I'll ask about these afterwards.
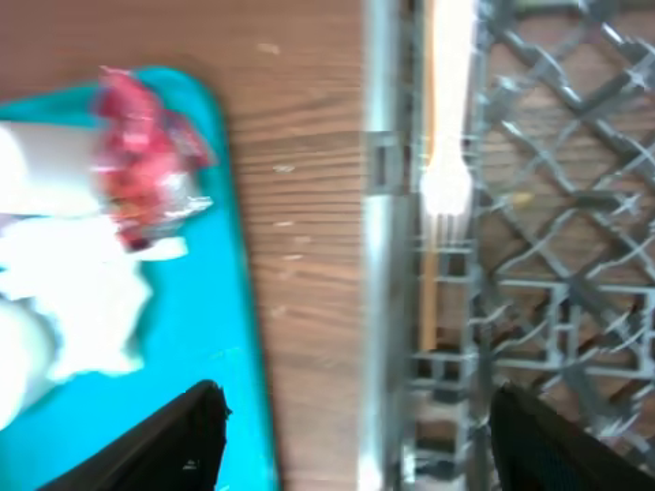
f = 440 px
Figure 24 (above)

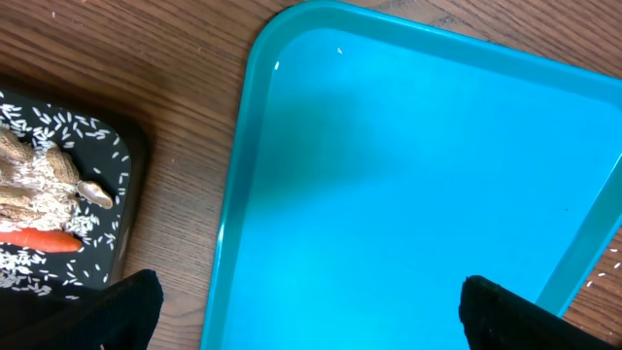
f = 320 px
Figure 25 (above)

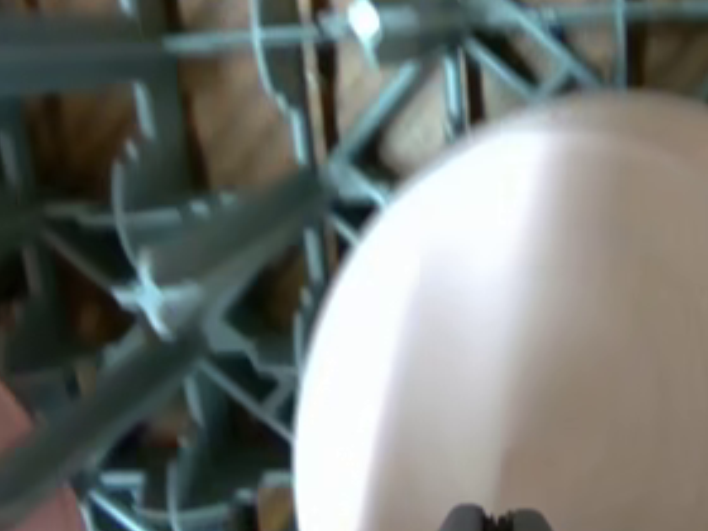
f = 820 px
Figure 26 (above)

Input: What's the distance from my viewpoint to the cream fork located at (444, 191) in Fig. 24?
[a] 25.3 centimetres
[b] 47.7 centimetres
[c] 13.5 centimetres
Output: a
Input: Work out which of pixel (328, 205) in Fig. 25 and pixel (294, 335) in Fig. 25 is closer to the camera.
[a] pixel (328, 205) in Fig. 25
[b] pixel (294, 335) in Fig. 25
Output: a
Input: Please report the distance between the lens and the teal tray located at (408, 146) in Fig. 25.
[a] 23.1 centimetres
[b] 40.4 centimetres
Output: a
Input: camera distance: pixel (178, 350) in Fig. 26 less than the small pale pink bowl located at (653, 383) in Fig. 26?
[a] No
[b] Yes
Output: a
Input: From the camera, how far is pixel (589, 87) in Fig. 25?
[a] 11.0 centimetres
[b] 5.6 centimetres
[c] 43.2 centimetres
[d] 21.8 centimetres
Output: d
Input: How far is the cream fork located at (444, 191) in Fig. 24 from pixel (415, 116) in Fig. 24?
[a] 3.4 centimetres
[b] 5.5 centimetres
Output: b
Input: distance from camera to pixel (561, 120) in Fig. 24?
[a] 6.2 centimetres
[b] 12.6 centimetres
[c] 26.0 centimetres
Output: c
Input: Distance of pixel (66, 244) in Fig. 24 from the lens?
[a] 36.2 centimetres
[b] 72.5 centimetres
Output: a
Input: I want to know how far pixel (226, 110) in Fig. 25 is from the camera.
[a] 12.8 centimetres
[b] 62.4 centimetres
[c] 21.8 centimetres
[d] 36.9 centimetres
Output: c
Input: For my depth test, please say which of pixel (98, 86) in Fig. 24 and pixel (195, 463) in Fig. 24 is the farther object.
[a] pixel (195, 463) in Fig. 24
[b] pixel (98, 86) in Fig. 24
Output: b
